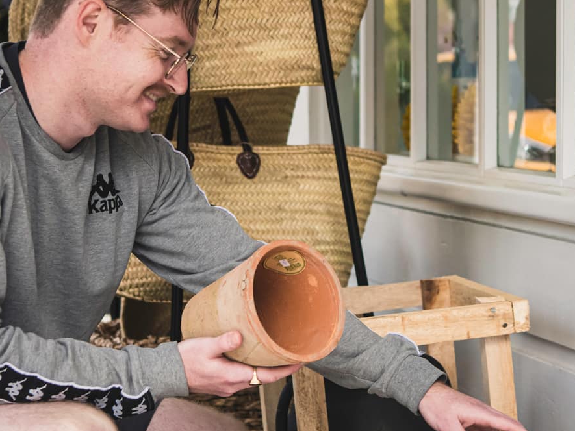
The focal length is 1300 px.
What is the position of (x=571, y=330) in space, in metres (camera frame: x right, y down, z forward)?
(0.58, 0.24, 2.61)

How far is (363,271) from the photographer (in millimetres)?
2780

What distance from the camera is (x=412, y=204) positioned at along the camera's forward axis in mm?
3449

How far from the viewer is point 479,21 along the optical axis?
3.21 meters

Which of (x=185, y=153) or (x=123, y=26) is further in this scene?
(x=185, y=153)

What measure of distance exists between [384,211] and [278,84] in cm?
100

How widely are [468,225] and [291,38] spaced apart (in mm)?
684

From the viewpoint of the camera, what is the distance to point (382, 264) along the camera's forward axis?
3.71 meters

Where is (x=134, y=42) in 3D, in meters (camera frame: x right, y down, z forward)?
(-0.23, -0.27, 2.02)

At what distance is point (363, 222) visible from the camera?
290 centimetres

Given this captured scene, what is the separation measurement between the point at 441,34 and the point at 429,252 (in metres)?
0.59

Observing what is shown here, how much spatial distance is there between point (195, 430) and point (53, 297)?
339 millimetres

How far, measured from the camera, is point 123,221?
2.26 m

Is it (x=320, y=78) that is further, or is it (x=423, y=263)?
(x=423, y=263)

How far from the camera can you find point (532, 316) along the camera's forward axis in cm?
278

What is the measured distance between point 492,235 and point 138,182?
100 cm

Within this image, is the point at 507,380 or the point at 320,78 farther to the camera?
the point at 320,78

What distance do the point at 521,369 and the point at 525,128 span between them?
0.55 m

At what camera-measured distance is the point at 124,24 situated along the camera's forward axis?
201cm

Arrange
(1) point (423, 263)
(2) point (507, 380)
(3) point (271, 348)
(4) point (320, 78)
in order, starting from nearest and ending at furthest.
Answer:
(3) point (271, 348)
(2) point (507, 380)
(4) point (320, 78)
(1) point (423, 263)

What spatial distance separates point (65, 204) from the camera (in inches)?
84.8

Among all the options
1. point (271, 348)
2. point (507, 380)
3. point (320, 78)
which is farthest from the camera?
point (320, 78)

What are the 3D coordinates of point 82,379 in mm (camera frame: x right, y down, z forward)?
(-296, 238, 1915)
